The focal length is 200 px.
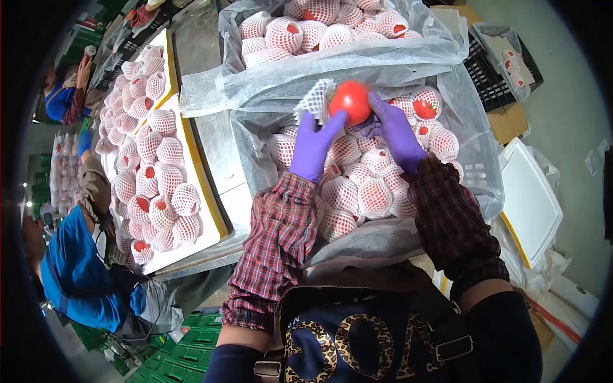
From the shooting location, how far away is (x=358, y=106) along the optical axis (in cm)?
25.3

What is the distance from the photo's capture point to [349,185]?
43.1cm

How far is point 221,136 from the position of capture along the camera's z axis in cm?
45.8

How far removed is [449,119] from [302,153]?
1.234 feet

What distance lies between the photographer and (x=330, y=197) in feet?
1.421

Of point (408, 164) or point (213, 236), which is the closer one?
point (408, 164)

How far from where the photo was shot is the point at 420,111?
1.326ft

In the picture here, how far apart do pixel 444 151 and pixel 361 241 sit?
0.279 metres

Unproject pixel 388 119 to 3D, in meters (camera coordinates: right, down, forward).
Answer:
(0.096, -0.105, 0.245)

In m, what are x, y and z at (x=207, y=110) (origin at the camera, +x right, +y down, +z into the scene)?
(-0.219, -0.164, 0.311)

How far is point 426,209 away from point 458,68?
30.3cm

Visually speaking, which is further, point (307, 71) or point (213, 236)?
point (213, 236)

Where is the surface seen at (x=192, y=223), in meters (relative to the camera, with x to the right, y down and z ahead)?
(-0.319, 0.071, 0.417)

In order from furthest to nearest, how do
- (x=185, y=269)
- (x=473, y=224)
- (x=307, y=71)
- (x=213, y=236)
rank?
1. (x=185, y=269)
2. (x=213, y=236)
3. (x=307, y=71)
4. (x=473, y=224)

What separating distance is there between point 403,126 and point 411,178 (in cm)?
7.8

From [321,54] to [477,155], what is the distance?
0.378 metres

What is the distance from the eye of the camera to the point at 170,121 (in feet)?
1.311

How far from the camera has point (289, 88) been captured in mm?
294

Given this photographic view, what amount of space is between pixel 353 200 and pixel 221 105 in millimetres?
345

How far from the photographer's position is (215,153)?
18.28 inches

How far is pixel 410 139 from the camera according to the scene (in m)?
0.254

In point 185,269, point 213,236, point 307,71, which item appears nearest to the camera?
point 307,71

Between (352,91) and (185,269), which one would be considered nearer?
(352,91)
